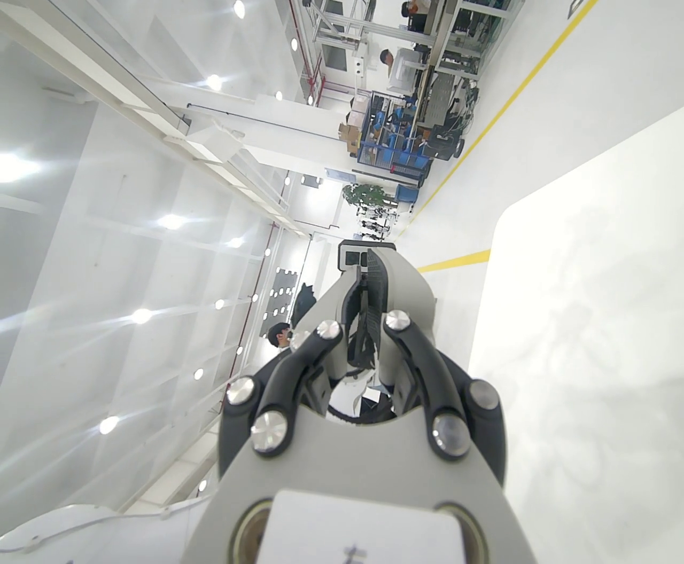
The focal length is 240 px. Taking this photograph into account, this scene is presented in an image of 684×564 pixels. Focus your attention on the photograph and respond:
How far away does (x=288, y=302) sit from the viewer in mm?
7773

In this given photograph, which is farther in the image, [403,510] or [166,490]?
[166,490]

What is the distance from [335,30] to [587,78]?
3.494 metres

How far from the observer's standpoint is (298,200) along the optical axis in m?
8.149

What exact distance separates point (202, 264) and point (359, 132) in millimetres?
4577

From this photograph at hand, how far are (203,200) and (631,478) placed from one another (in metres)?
6.641

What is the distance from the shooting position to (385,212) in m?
6.939

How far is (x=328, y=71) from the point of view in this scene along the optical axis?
6423mm

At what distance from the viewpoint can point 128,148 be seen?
3896 mm

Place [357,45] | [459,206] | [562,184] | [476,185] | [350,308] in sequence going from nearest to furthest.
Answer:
[350,308] < [562,184] < [476,185] < [459,206] < [357,45]

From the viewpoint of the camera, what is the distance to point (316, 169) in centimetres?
568.2

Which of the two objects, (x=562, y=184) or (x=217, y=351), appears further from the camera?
(x=217, y=351)

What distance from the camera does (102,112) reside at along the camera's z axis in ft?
11.617

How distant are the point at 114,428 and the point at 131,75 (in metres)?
5.809

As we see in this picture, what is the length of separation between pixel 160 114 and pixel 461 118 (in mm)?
5070

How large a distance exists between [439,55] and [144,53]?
15.433 ft

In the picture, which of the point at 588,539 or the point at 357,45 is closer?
the point at 588,539

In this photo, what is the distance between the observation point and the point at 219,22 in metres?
4.839

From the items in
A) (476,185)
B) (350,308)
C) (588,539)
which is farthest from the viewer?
(476,185)

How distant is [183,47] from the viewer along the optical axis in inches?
168.82

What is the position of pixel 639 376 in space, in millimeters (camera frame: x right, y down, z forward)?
(253, 102, 216)

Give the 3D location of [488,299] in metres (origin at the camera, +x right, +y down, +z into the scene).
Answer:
(0.263, 0.076, 0.497)

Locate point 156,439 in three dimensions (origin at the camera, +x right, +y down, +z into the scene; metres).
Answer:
(-4.290, 3.667, 4.956)
